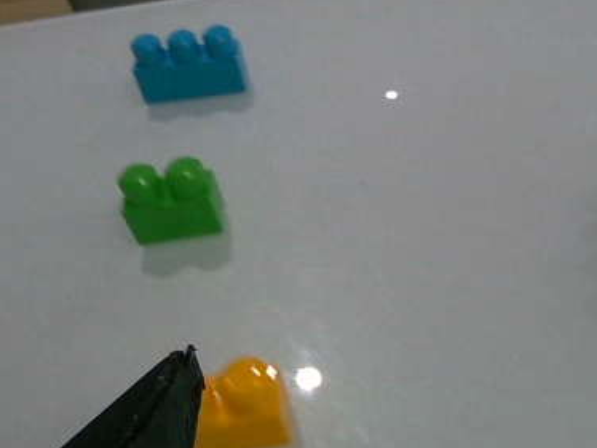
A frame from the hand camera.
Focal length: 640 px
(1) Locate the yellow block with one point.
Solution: (241, 407)
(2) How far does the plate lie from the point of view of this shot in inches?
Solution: The camera can't see the plate from here.
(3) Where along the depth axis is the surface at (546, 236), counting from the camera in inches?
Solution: 17.0 inches
